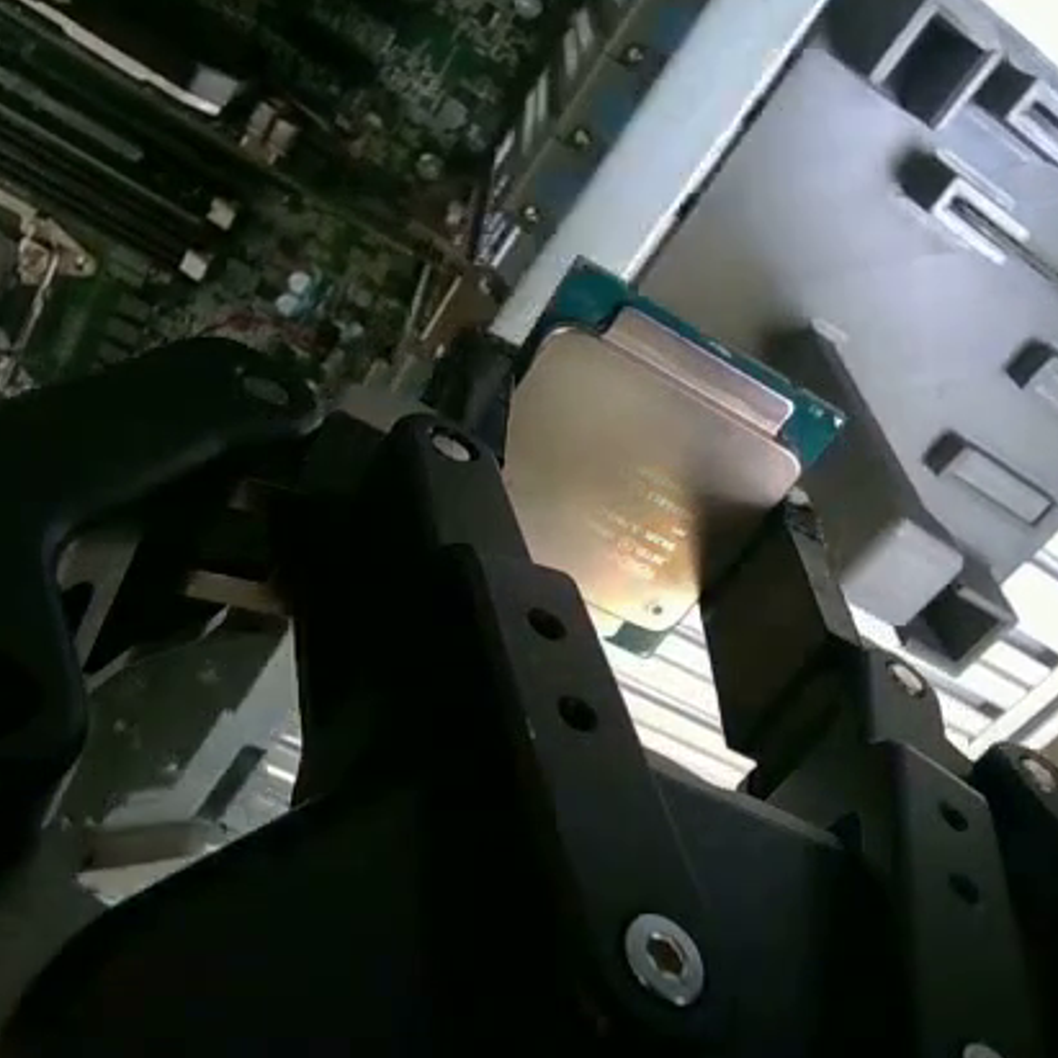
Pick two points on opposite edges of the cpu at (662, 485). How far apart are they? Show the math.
Physical size ≈ 4.0 cm
Endpoints: (513, 392), (748, 539)
Size in the image = √((748 - 513)² + (539 - 392)²) = 277 px
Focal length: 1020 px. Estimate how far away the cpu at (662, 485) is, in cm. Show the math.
Depth = focal length × physical size / size in the image = 1020 × 4.0 / 277 = 14.7 cm
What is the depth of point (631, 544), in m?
0.148
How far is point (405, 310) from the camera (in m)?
0.355
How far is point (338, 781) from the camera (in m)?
0.091
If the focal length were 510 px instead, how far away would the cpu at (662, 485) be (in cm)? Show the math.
Depth = focal length × physical size / size in the image = 510 × 4.0 / 277 = 7.4 cm
